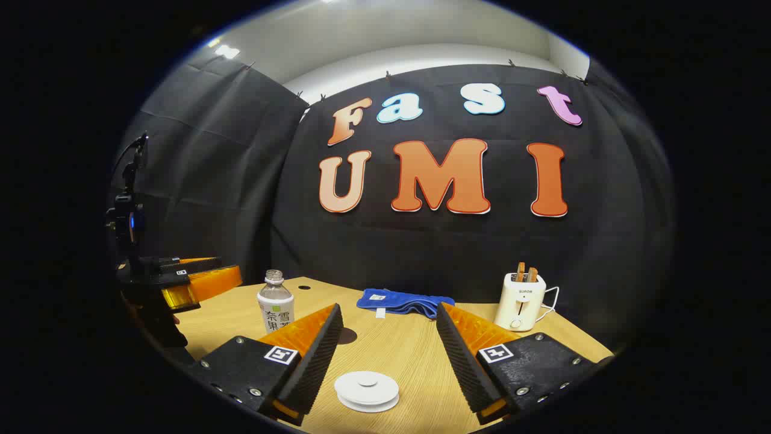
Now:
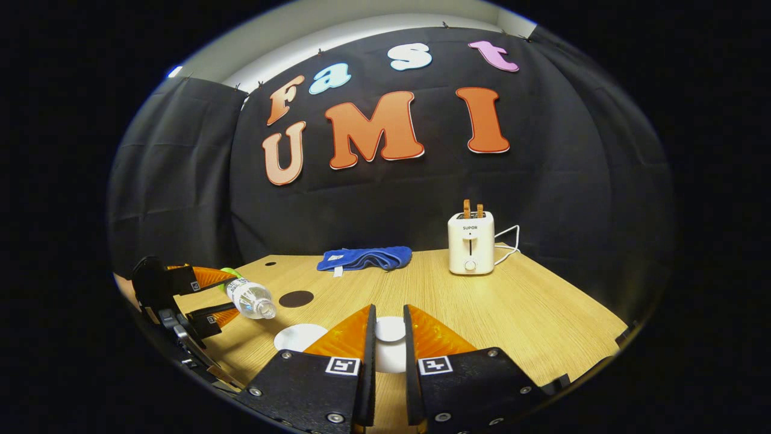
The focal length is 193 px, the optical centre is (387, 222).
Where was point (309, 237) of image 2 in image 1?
[352, 270]
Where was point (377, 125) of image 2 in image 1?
[447, 173]
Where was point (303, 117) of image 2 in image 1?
[369, 146]
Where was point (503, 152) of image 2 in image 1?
[560, 217]
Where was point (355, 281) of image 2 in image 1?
[399, 325]
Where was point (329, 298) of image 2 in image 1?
[374, 340]
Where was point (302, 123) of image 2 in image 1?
[367, 152]
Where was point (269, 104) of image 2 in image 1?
[332, 122]
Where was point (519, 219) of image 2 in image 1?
[561, 282]
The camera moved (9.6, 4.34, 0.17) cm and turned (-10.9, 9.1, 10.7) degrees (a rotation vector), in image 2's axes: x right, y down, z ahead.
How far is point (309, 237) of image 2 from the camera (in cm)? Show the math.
Match in image 1: (352, 270)
Lens distortion: too large to triangulate
Depth by eye ~ 80.2 cm
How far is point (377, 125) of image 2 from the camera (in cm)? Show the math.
Match in image 1: (447, 173)
Lens distortion: too large to triangulate
Depth by eye ~ 62.8 cm
